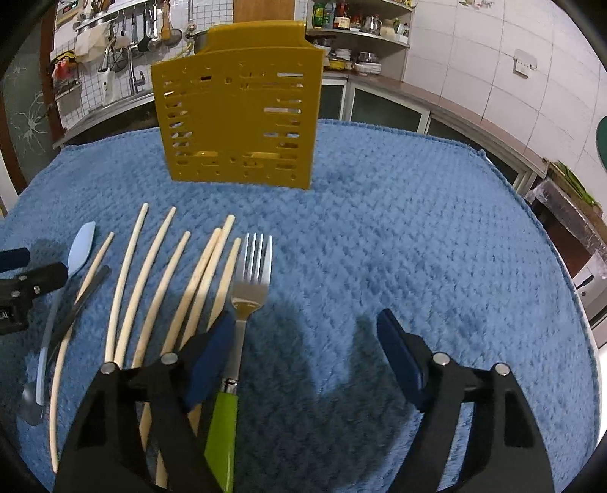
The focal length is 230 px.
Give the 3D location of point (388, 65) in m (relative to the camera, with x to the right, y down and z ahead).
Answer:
(0.639, -1.389, 1.271)

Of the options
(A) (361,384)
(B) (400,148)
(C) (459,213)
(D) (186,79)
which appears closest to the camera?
(A) (361,384)

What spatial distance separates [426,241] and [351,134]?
0.22 meters

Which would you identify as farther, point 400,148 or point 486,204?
point 400,148

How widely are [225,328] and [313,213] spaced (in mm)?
124

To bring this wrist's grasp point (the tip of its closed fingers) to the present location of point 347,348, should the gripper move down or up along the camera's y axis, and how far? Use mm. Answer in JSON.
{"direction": "down", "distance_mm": 19}

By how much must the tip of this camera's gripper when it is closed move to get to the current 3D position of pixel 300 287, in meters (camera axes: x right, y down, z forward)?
(-0.003, -0.012, 0.017)

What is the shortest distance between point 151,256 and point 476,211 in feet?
1.11

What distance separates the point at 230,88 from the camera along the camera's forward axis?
14.7cm

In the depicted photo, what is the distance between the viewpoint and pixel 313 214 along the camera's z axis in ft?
0.63

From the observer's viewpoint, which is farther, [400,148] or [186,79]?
[400,148]

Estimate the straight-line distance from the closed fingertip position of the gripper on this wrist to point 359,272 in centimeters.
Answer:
5.0

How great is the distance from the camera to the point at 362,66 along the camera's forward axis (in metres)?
1.21

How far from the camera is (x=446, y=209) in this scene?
21.9 cm

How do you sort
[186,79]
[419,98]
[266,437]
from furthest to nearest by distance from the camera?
[419,98] → [186,79] → [266,437]

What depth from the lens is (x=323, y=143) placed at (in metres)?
0.29

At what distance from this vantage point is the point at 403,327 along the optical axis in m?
0.13

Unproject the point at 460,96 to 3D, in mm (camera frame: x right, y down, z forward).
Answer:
(981, -959, 975)

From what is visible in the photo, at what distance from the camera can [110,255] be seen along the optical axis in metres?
0.15

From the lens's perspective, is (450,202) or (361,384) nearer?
(361,384)

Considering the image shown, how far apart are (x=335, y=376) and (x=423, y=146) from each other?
0.38m

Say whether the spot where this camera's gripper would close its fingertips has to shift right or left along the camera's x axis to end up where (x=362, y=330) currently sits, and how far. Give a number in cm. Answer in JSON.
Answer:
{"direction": "right", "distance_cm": 3.3}

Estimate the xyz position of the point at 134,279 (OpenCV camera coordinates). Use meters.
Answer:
(-0.123, 0.022, 0.136)

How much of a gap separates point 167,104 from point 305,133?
131mm

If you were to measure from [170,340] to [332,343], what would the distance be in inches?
3.66

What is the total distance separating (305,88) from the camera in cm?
14.7

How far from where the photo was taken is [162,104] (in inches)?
6.04
